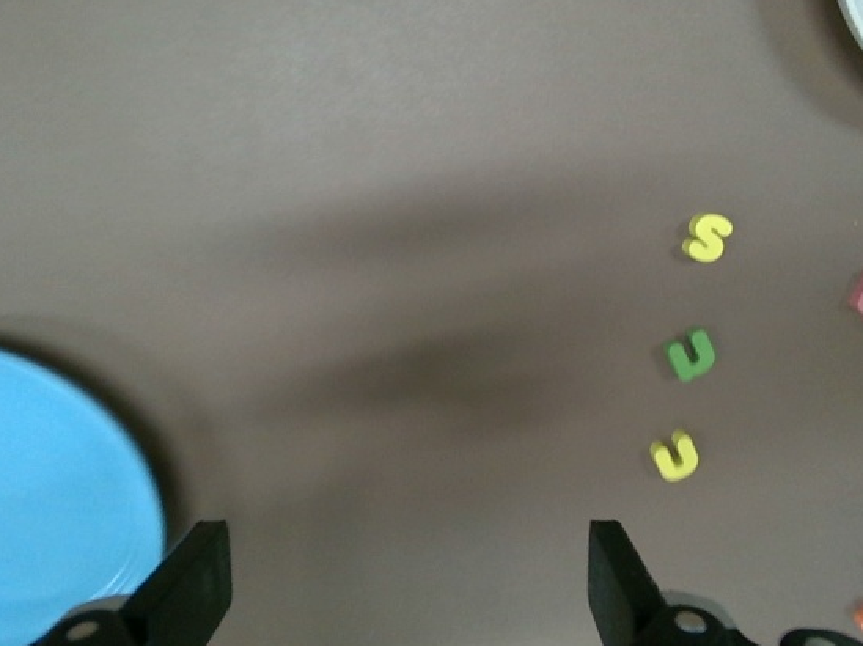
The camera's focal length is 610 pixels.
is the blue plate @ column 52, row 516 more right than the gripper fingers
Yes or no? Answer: no
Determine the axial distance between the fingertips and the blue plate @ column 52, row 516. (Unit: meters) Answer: approximately 0.147 m
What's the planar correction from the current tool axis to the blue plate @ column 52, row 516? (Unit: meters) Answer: left by 0.199 m; down by 0.063 m
